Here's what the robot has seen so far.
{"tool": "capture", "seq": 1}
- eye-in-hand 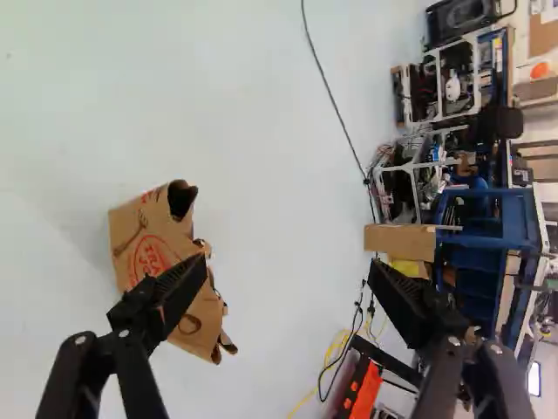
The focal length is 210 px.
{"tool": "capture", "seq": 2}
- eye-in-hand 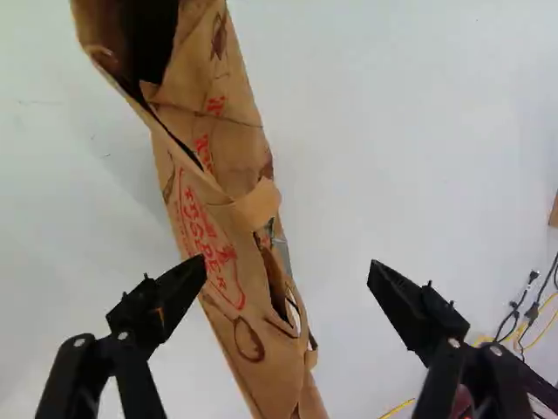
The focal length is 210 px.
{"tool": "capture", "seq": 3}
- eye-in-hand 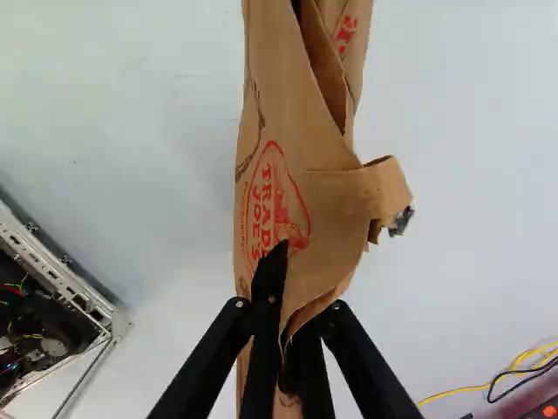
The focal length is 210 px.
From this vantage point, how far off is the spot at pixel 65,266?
As far as I can tell, the spot at pixel 65,266 is 18.6 inches from the camera.

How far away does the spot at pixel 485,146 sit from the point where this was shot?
In this image, the depth of the spot at pixel 485,146 is roughly 20.6 inches.

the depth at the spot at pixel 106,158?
The camera sees the spot at pixel 106,158 at a depth of 17.9 inches.

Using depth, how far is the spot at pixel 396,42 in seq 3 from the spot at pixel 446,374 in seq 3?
The vector from the spot at pixel 396,42 in seq 3 to the spot at pixel 446,374 in seq 3 has a length of 45.5 inches.

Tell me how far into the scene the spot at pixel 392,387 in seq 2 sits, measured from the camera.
The camera sees the spot at pixel 392,387 in seq 2 at a depth of 32.4 inches.

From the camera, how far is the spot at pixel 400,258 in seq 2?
As far as I can tell, the spot at pixel 400,258 in seq 2 is 25.5 inches from the camera.

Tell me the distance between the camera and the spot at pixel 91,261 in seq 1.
The estimated depth of the spot at pixel 91,261 in seq 1 from the camera is 20.4 inches.

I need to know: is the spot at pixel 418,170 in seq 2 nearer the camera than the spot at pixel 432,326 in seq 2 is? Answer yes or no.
no

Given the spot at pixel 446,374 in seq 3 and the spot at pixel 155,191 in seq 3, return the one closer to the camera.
Measured from the camera, the closer of the spot at pixel 446,374 in seq 3 and the spot at pixel 155,191 in seq 3 is the spot at pixel 155,191 in seq 3.

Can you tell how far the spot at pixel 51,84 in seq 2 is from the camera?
From the lens, the spot at pixel 51,84 in seq 2 is about 11.9 inches away.

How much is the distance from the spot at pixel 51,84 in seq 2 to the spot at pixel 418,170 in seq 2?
Between the spot at pixel 51,84 in seq 2 and the spot at pixel 418,170 in seq 2, the distance is 30.9 inches.

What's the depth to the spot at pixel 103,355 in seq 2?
In camera coordinates, the spot at pixel 103,355 in seq 2 has a depth of 3.9 inches.

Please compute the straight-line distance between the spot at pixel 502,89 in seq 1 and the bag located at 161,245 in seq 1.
A straight line from the spot at pixel 502,89 in seq 1 to the bag located at 161,245 in seq 1 would be 151.3 inches long.

